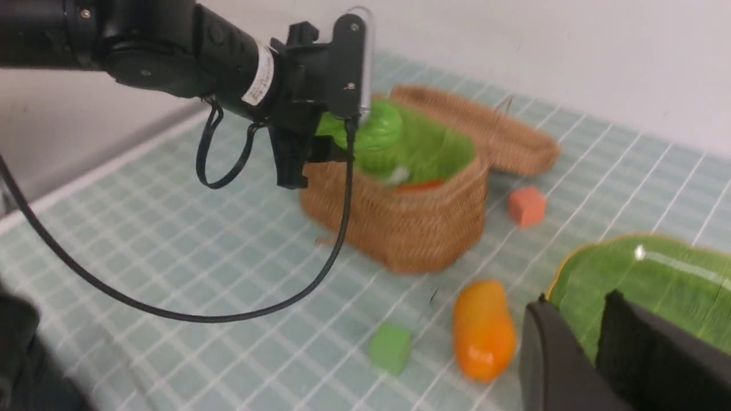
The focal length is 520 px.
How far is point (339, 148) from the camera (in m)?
0.486
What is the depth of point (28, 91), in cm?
87.5
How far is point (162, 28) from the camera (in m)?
0.324
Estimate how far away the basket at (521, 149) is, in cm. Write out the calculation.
Real span ≈ 27.0 cm
Edges: (398, 85), (551, 168)
Span in the image = sqrt((551 - 398)^2 + (168 - 85)^2) = 174 px
Depth = focal length * real span / span in the image = 520 * 27.0 / 174 = 80.7 cm
